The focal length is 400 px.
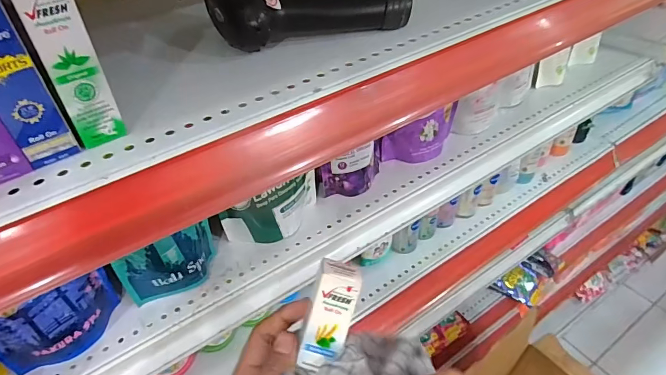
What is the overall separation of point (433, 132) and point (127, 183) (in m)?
0.344

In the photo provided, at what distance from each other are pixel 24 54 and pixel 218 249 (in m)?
0.253

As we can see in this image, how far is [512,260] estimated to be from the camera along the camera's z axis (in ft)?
2.639

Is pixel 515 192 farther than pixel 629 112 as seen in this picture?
No

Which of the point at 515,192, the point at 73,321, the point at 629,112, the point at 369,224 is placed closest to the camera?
the point at 73,321

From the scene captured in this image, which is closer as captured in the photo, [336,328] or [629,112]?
[336,328]

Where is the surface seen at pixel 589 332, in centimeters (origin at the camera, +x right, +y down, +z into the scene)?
(91.2, 51.8, 156.6)

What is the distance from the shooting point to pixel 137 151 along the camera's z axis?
22.0 cm

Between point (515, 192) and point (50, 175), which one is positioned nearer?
point (50, 175)

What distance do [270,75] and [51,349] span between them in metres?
0.270

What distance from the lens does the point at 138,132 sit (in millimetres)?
233

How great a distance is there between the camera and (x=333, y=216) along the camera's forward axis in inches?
16.44

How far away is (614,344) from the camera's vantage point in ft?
5.289

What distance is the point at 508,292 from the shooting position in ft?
3.028

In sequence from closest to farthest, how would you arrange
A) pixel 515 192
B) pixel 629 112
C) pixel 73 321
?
pixel 73 321 < pixel 515 192 < pixel 629 112

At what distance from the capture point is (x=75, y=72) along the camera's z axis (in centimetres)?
19.5

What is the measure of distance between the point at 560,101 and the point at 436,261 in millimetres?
273

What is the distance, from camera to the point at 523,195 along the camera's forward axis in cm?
66.1

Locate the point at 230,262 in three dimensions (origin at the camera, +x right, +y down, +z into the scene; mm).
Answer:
(-101, 72, 378)

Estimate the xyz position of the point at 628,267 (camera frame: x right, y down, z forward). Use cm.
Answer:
(112.0, 30.1, 167.3)

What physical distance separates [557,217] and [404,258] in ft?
1.493

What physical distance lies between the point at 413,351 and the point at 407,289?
247 millimetres

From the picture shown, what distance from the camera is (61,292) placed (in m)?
0.283
